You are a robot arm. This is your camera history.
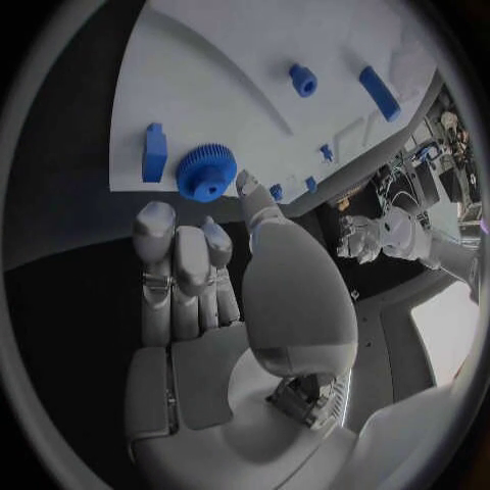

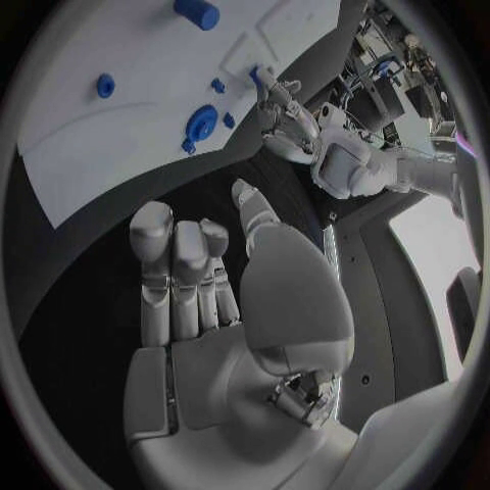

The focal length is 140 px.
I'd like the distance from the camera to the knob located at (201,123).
18.1cm
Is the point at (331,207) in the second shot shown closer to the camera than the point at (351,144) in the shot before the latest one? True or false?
false
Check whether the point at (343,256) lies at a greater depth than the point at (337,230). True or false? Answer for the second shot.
false
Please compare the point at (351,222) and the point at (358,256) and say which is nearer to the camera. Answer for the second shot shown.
the point at (358,256)
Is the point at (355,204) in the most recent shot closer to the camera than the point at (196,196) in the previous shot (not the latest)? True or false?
false
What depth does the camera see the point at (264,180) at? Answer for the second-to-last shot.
19.7cm
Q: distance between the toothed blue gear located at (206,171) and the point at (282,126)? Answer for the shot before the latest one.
7.8cm
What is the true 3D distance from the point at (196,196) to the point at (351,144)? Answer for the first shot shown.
25.4cm
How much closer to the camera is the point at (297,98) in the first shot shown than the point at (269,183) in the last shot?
142.6cm
